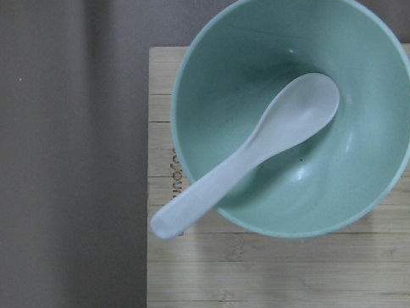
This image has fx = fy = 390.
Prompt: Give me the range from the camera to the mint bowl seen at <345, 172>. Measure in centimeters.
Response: approximately 24.6 cm

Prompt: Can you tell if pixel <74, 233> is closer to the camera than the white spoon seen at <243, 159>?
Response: no

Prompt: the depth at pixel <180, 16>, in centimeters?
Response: approximately 34.2 cm

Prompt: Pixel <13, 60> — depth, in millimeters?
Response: approximately 345 mm

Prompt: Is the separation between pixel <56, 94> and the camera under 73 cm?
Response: yes

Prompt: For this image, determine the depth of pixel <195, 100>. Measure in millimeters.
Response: approximately 230 mm

